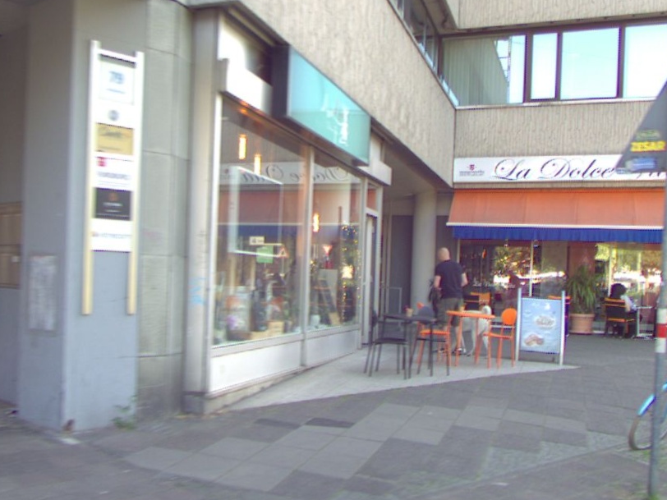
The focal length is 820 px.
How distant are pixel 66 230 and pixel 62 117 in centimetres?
90

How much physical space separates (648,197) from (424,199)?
5.19 m

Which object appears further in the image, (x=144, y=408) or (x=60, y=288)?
(x=144, y=408)

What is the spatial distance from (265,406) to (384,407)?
1241mm

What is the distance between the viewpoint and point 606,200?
20286mm

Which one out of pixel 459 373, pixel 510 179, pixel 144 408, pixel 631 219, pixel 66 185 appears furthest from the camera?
pixel 510 179

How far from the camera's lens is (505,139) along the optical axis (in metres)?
21.1

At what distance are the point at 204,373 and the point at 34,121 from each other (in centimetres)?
265

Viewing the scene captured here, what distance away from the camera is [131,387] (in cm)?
680

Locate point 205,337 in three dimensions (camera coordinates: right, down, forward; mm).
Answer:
(-1182, 774, 7432)

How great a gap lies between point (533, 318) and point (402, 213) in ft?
31.1

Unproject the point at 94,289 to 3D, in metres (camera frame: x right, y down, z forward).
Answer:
(-1.98, 0.31, 6.53)

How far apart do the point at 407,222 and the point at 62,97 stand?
55.5ft

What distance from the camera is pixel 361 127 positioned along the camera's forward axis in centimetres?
1150

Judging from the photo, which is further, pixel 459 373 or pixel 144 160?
pixel 459 373

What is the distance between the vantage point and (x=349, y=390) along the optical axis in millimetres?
9027

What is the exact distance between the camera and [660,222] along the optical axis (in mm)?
19423

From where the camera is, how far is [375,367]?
427 inches

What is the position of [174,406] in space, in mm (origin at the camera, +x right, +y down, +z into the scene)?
(-1436, 1365, 7206)

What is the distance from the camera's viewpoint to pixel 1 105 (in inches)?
311

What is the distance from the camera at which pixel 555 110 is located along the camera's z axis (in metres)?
20.8

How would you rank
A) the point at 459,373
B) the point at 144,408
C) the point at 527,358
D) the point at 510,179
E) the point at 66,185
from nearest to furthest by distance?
the point at 66,185 < the point at 144,408 < the point at 459,373 < the point at 527,358 < the point at 510,179
